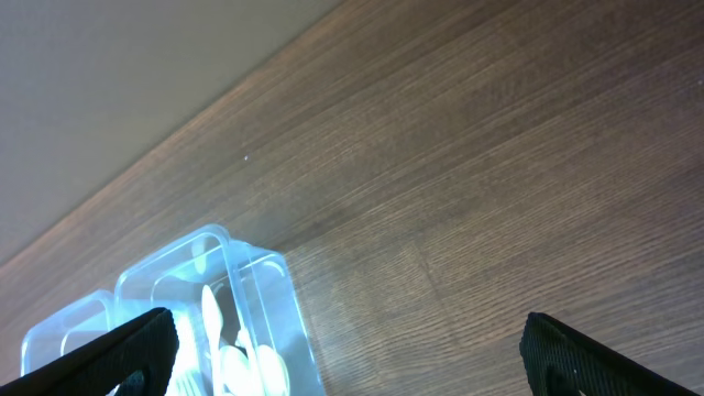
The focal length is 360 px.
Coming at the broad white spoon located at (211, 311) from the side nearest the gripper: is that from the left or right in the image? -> right
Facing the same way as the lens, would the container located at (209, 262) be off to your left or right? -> left
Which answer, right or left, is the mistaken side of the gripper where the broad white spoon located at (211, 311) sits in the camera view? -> right
